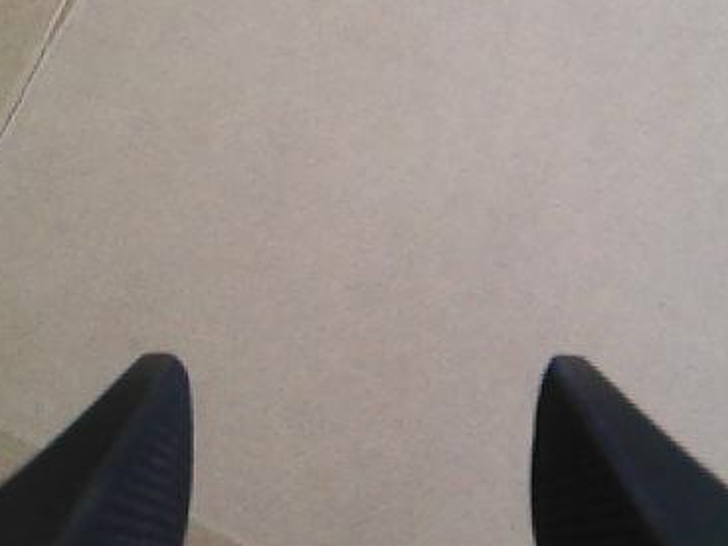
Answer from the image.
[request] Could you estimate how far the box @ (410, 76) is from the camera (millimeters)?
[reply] That's 334 millimeters.
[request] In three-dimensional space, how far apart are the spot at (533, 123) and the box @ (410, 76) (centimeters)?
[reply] Best guess: 4.5 centimeters.
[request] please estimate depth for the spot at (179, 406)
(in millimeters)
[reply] I'd estimate 114 millimeters.
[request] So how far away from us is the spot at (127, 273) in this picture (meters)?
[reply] It's about 0.330 meters away.
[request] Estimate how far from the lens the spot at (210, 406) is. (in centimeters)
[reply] The camera is 32.7 centimeters from the spot at (210, 406).
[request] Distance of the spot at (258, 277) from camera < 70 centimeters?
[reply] Yes
